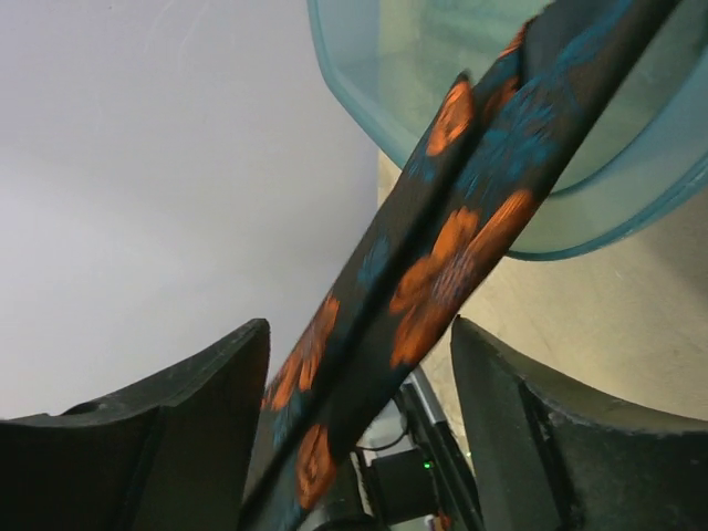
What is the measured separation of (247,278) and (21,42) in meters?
0.336

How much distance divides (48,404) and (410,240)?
2.400 ft

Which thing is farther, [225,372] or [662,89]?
[662,89]

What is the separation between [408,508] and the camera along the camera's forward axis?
1.325ft

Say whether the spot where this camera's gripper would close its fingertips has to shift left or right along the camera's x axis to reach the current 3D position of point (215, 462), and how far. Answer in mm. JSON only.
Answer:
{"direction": "left", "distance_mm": 31}

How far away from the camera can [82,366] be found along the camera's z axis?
61.2 centimetres

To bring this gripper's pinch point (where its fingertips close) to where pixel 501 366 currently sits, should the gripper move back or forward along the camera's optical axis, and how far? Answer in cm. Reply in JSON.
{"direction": "back", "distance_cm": 5.0}

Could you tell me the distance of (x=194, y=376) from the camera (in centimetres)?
9.1

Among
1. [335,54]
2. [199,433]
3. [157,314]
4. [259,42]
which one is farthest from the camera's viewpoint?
[157,314]

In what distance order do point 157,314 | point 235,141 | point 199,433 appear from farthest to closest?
1. point 157,314
2. point 235,141
3. point 199,433

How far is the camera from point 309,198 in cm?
54.6

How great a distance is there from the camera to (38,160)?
44.6cm

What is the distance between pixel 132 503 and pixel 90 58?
1.551ft

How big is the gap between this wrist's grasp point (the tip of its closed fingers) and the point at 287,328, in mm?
544

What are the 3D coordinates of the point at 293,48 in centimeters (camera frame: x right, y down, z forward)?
(-7.0, -22.8, 44.0)

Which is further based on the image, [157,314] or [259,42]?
[157,314]

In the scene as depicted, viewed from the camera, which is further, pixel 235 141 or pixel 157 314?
pixel 157 314

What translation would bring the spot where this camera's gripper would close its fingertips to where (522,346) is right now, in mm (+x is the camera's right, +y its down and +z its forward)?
(97, 27, 111)

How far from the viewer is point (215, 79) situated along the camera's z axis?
0.442m

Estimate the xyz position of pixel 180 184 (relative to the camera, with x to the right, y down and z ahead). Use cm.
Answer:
(-20.9, -10.1, 49.8)

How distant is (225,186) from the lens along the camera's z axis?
1.681ft

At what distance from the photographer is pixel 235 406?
10.9 cm

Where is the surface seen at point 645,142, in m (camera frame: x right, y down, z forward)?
(0.047, -0.022, 0.072)

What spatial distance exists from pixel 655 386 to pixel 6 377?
739mm

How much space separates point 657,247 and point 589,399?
106mm

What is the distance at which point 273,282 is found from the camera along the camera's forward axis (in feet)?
2.017

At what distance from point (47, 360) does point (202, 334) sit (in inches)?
8.10
